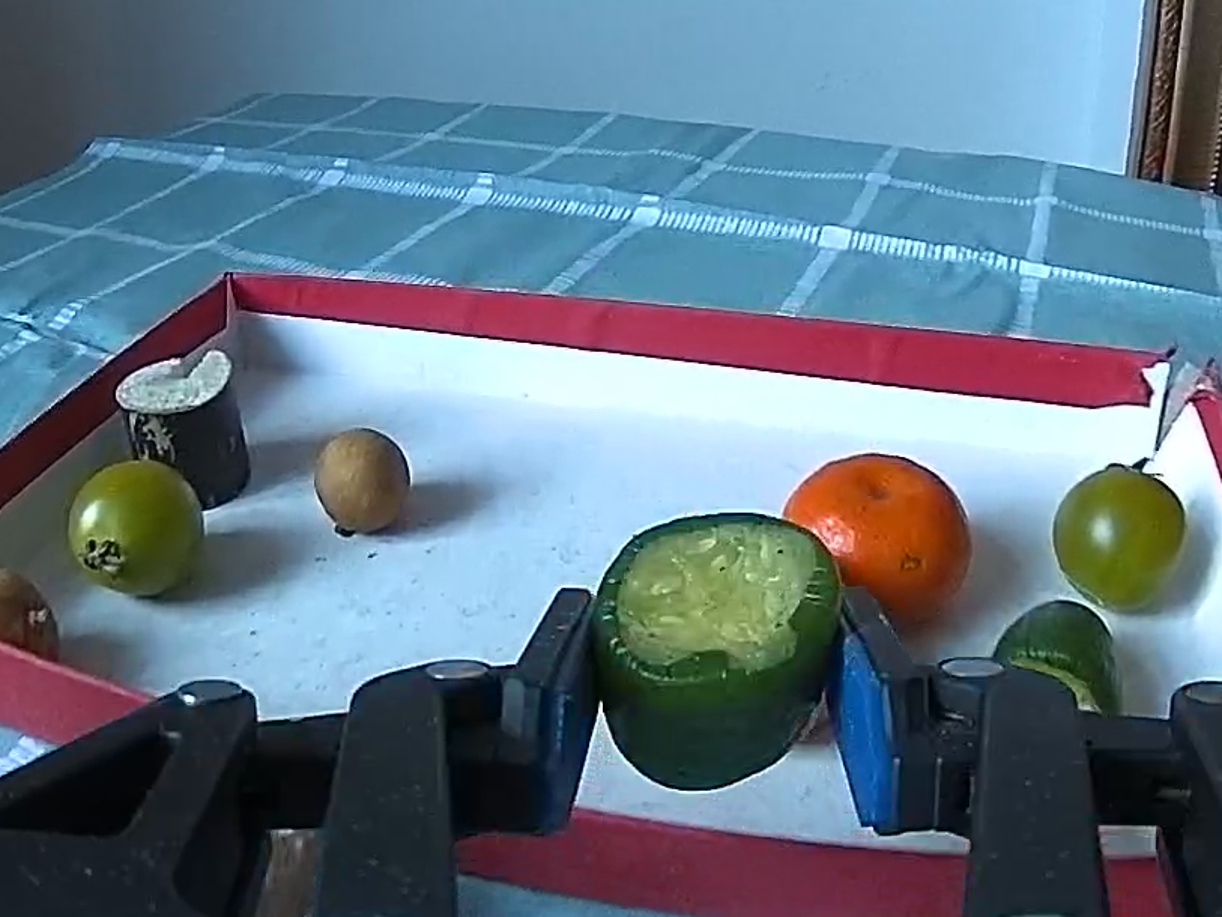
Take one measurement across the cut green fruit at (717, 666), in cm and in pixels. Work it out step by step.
Real size ≈ 3.3 cm
Opposite edges: (717, 516), (717, 786)
Size in pixels = 786 − 516 = 270 px
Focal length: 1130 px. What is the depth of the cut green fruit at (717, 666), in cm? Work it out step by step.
Distance = focal length × real size ÷ size in pixels = 1130 × 3.3 ÷ 270 = 13.8 cm
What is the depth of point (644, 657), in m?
0.123
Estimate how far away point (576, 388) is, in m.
0.349
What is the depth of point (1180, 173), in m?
0.799
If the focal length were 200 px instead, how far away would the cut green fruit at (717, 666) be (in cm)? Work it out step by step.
Distance = focal length × real size ÷ size in pixels = 200 × 3.3 ÷ 270 = 2.4 cm
